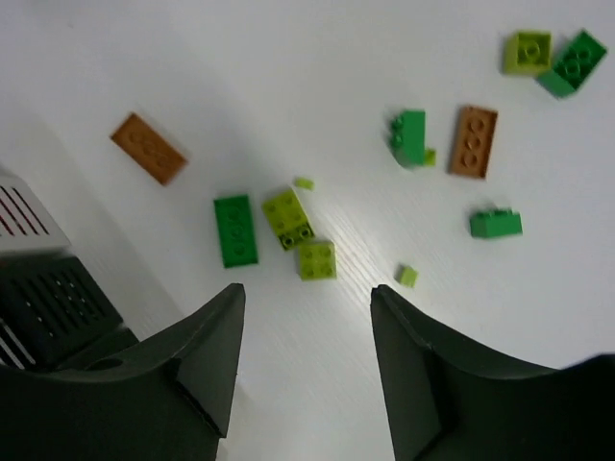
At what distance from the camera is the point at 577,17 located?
35.1 centimetres

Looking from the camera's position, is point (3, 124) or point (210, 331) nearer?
point (210, 331)

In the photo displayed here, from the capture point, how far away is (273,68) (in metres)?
0.343

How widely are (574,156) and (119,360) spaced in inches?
16.31

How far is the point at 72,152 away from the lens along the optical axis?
339 mm

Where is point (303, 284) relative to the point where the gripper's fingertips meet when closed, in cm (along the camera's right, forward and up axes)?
(-0.8, 20.3, -2.5)

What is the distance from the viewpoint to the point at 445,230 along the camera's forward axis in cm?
35.5

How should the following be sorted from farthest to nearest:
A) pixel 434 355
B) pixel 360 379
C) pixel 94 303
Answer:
pixel 360 379
pixel 94 303
pixel 434 355

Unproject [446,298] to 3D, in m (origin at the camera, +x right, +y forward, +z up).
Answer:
(0.125, 0.358, -0.060)

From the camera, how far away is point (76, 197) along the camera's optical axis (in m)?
0.341

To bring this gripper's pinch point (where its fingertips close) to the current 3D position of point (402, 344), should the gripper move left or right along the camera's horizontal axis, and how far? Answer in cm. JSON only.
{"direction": "right", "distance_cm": 2.5}

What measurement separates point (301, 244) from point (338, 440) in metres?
0.192

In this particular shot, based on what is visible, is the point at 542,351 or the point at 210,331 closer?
the point at 210,331

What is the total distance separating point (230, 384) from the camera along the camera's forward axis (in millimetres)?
119

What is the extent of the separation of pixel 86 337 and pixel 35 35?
0.272 m

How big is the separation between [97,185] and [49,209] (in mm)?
49

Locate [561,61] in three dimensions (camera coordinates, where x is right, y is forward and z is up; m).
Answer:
(0.221, 0.334, 0.155)

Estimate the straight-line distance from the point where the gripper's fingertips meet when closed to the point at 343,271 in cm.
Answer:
20.7

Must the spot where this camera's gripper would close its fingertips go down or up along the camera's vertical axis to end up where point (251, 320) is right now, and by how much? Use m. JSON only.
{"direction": "down", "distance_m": 0.058}

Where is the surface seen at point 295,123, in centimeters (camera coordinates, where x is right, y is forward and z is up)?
(-1.7, 34.6, 10.2)

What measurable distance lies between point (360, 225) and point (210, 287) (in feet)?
0.493

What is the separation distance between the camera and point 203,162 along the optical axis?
344 millimetres

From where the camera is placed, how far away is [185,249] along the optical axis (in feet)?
1.138

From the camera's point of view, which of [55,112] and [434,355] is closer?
[434,355]

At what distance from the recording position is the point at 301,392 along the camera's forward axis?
35.7 cm

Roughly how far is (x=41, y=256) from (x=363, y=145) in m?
0.292

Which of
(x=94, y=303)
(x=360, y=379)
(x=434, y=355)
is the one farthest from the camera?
(x=360, y=379)
